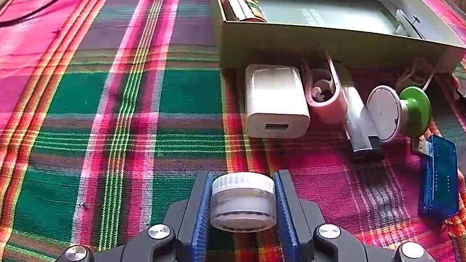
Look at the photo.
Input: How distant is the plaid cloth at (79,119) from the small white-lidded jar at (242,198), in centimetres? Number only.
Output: 10.9
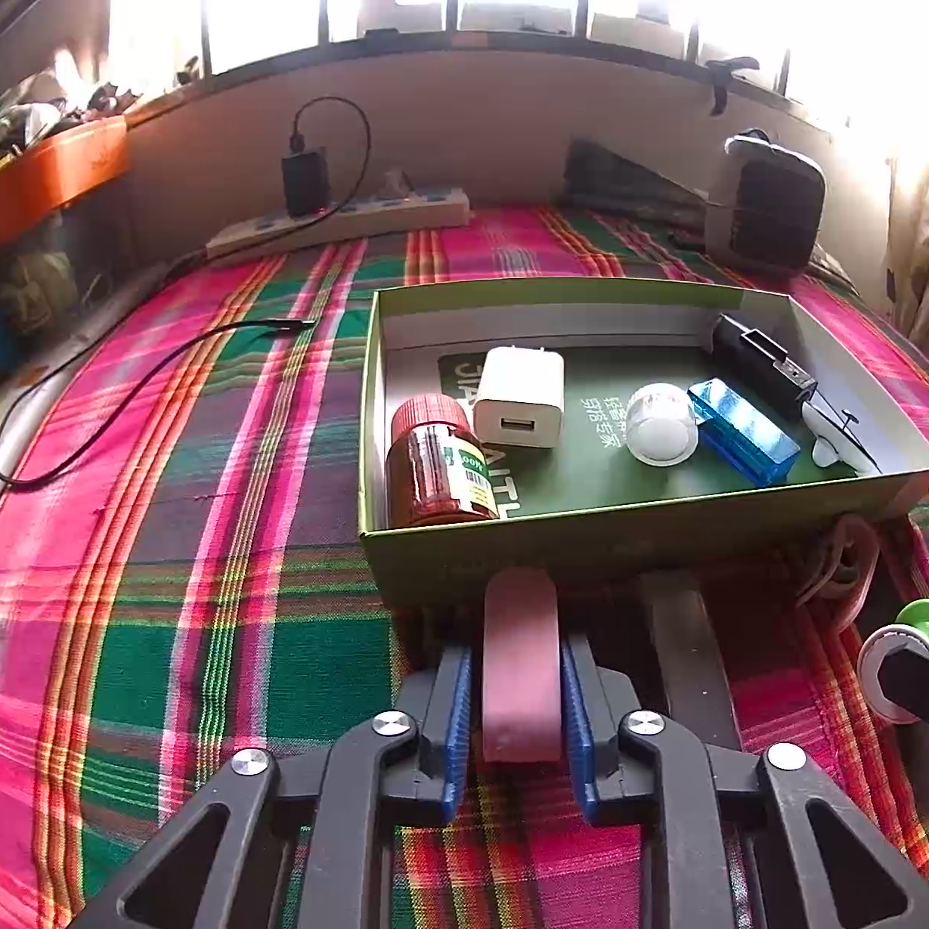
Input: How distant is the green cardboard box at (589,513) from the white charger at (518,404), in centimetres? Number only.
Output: 6.6
